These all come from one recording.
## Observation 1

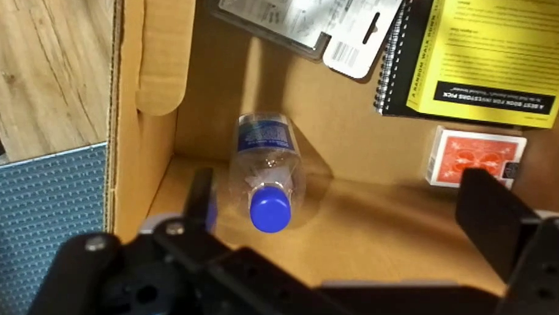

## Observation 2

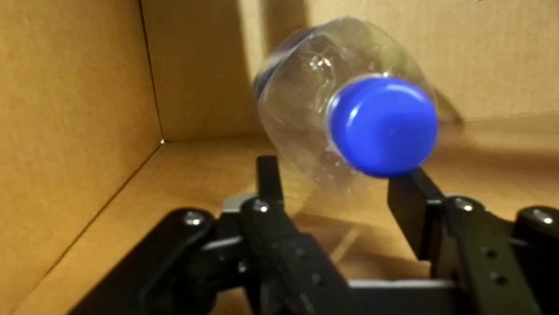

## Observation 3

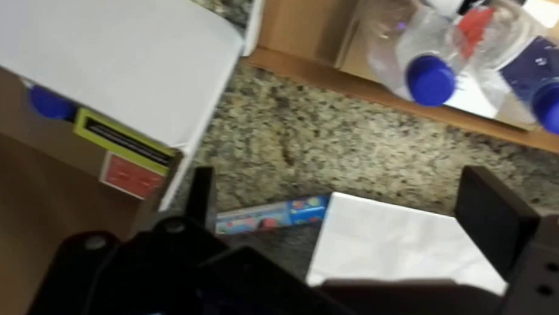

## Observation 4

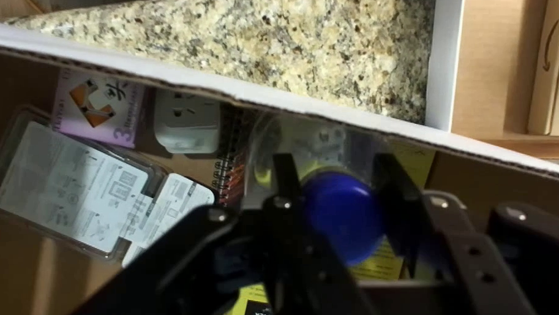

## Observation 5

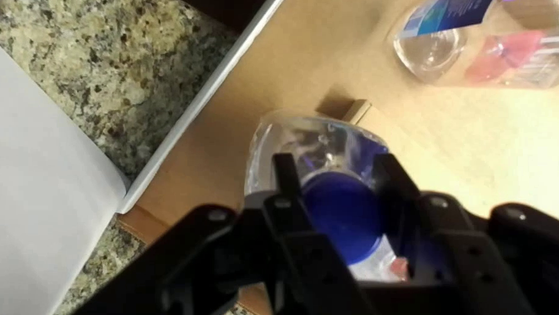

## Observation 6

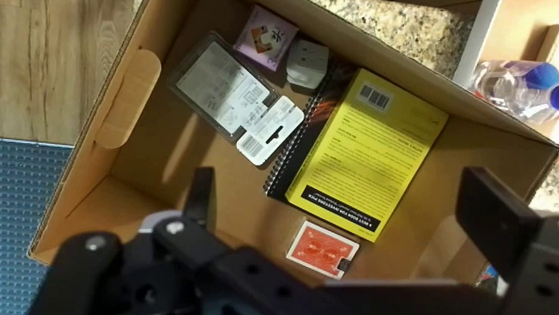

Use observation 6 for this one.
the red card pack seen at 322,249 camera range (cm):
68.2
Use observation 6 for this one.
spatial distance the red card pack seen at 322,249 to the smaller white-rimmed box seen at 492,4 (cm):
41.3
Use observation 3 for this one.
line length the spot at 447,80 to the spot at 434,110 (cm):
21.9
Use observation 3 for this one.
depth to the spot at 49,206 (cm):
57.7
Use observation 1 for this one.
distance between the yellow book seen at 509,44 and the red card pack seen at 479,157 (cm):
12.7
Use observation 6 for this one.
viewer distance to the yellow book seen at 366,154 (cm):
62.7
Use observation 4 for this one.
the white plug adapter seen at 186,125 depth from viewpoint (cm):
33.7
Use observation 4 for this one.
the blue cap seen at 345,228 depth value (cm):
15.4
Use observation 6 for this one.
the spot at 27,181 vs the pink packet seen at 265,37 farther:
spot at 27,181
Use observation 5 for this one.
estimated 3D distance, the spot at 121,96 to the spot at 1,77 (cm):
8.8
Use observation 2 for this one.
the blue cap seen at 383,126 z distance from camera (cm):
14.4
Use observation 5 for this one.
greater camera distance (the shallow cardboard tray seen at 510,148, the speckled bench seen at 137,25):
shallow cardboard tray
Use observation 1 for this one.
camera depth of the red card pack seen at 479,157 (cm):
50.5
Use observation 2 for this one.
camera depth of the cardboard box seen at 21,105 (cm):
15.4
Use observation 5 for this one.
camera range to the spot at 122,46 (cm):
33.1
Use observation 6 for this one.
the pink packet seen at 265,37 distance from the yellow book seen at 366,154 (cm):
21.2
